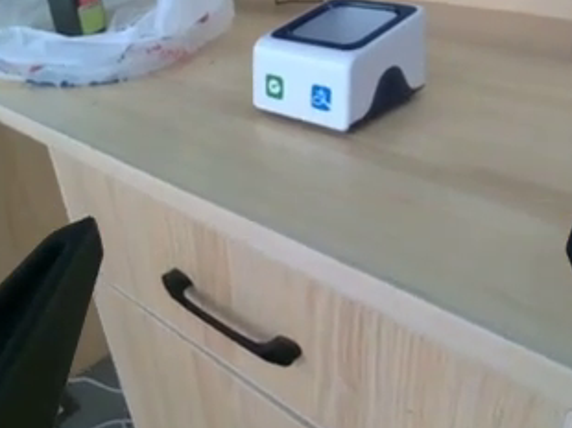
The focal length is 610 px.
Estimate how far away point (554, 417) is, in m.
0.256
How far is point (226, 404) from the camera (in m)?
0.489
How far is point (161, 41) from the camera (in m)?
0.564
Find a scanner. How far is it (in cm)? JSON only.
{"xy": [334, 63], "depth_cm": 41.8}
